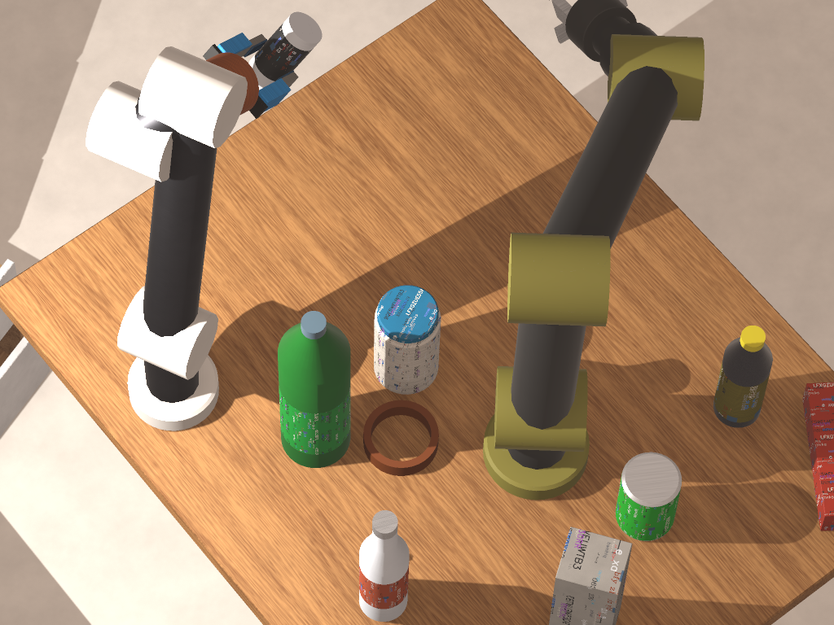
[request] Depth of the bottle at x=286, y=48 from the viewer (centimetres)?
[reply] 401 cm.
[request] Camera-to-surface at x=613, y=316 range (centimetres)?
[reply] 431 cm.
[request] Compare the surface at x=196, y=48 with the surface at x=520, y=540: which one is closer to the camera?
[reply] The surface at x=520, y=540.
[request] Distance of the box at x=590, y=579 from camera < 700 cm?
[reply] Yep.
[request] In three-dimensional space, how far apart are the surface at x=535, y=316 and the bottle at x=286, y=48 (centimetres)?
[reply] 53 cm.
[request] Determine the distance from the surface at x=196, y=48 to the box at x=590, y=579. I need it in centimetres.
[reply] 170 cm.
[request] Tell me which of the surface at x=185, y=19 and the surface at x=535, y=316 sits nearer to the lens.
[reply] The surface at x=535, y=316.
